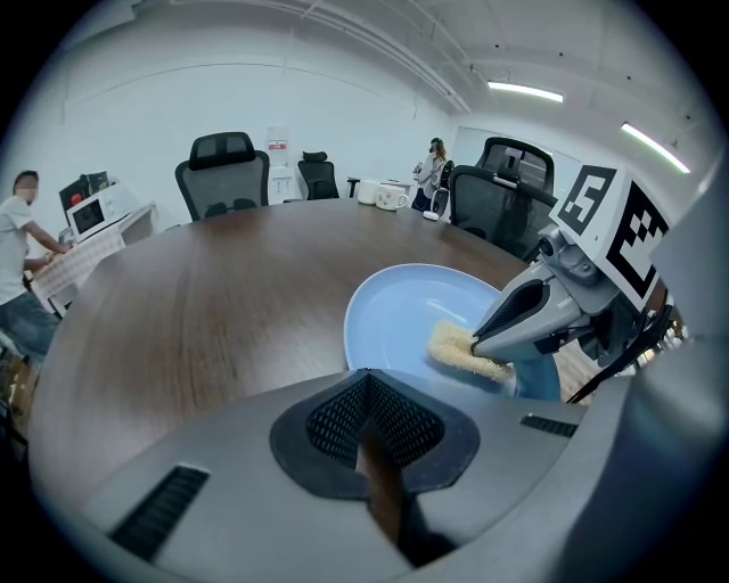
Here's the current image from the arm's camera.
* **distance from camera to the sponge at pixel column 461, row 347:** 5.9 inches
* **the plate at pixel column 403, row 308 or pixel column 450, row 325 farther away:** the plate at pixel column 403, row 308
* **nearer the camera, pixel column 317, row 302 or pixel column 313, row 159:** pixel column 317, row 302
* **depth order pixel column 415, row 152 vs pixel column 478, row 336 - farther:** pixel column 415, row 152
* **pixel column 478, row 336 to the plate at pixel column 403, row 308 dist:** 3.8 inches
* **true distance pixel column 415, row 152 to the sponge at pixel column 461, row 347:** 173.7 inches
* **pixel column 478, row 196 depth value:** 25.4 inches
